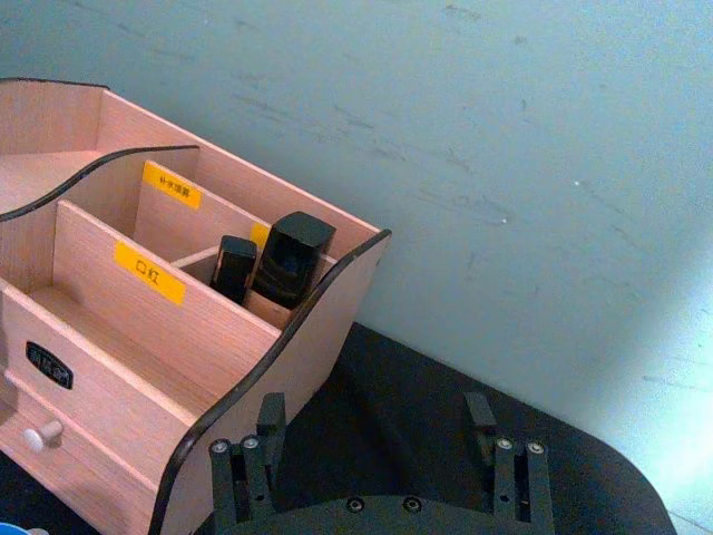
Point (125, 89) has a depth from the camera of 43.9 centimeters.
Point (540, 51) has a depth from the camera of 32.6 centimeters.
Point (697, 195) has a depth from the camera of 33.0 centimeters.
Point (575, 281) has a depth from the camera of 37.9 centimeters.
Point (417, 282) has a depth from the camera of 42.2 centimeters.
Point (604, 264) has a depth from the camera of 36.7 centimeters.
